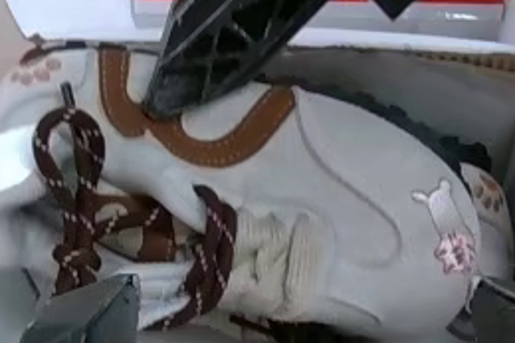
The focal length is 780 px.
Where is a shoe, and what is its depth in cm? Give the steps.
Pixel: (313, 213)
Edges: (218, 307), (268, 86)
Size in pixels = √((268 - 218)² + (307 - 86)²) = 227 px
Real size ≈ 6.7 cm
Depth = focal length · real size / size in pixels = 780 · 6.7 / 227 = 23.0 cm
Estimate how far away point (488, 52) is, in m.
0.275
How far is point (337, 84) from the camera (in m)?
0.290
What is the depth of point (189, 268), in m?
0.223
